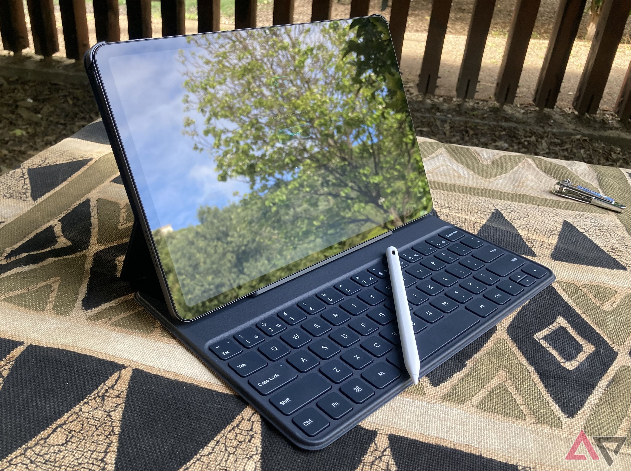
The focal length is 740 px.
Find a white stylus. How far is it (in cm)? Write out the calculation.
Pixel: (403, 315)
Endpoints: (390, 247), (416, 383)
Size in the image = sqrt((416 - 390)^2 + (383 - 247)^2) = 138 px
True size: about 9.7 cm
Depth = focal length * true size / size in the image = 740 * 9.7 / 138 = 52.0 cm
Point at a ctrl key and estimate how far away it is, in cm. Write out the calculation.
Pixel: (311, 422)
Endpoints: (293, 417), (328, 425)
Size in the image = sqrt((328 - 293)^2 + (425 - 417)^2) = 36 px
True size: about 2.2 cm
Depth = focal length * true size / size in the image = 740 * 2.2 / 36 = 45.2 cm
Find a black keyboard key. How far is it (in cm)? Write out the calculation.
Pixel: (444, 332)
Endpoints: (418, 350), (472, 315)
Size in the image = sqrt((472 - 418)^2 + (350 - 315)^2) = 64 px
True size: about 4.6 cm
Depth = focal length * true size / size in the image = 740 * 4.6 / 64 = 53.2 cm
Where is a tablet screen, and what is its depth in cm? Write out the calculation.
Pixel: (262, 151)
Endpoints: (131, 168), (411, 130)
Size in the image = sqrt((411 - 131)^2 + (168 - 130)^2) = 283 px
True size: about 21.7 cm
Depth = focal length * true size / size in the image = 740 * 21.7 / 283 = 56.7 cm
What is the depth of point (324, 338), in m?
0.510
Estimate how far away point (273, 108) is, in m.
0.585
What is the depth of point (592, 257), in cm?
67.2
